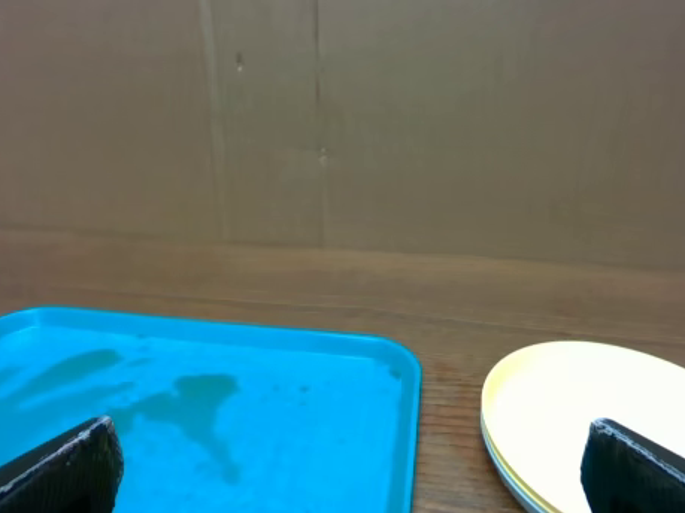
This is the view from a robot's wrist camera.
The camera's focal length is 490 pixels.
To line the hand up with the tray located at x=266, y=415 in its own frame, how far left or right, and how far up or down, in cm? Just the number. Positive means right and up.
(-6.3, -17.9)
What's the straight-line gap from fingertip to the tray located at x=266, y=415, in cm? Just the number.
28.2
